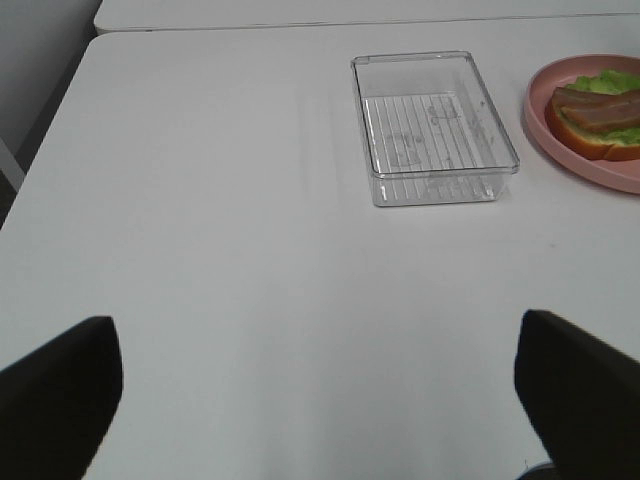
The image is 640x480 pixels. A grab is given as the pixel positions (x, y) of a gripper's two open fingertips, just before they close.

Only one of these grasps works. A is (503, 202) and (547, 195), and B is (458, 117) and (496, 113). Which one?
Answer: B

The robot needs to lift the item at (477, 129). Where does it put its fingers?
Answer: [[452, 118], [502, 112]]

